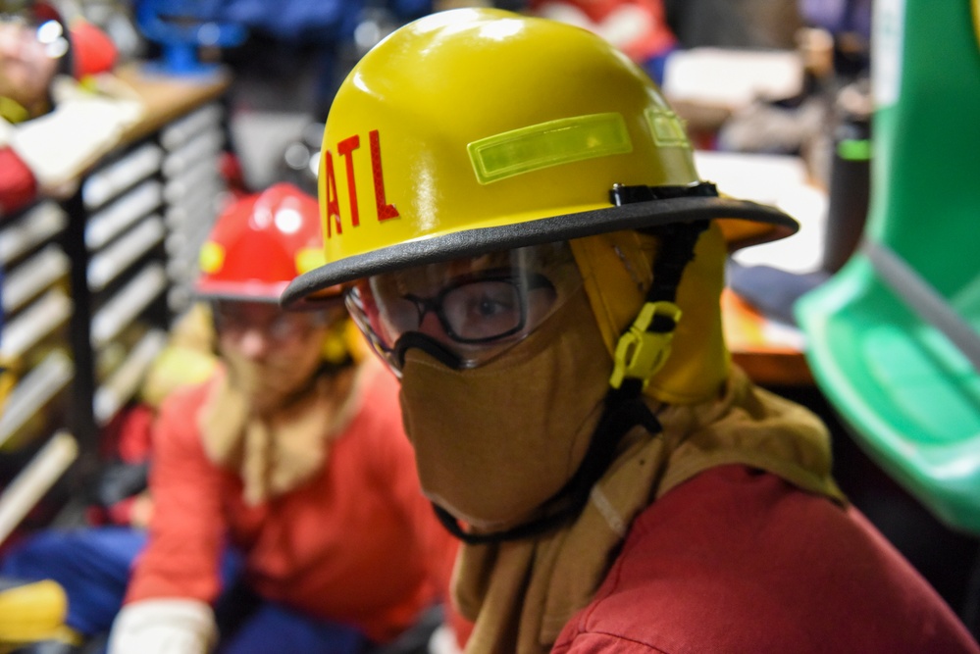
the yellow plastic buckle @ (644, 345) span across: 31 mm
length (the yellow plastic buckle @ (644, 345)): 62 mm
est. distance the yellow plastic buckle @ (644, 345) to the red hard hat @ (261, 245): 619 mm
distance from camera to the black helmet edge trim @ (528, 236): 725 mm
